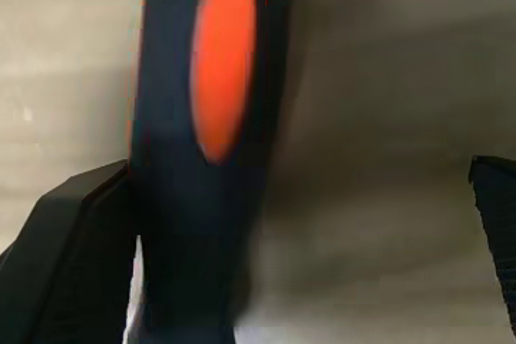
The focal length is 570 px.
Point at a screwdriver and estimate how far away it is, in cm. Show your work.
Position in the image: (201, 136)
Endpoints: (131, 154), (267, 165)
Size in the image = sqrt((267 - 131)^2 + (165 - 154)^2) = 136 px
Real size: about 2.3 cm
Distance from the camera = focal length * real size / size in the image = 570 * 2.3 / 136 = 9.6 cm
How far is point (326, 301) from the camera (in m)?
0.116
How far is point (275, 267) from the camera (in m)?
0.115
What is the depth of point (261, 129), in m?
0.095
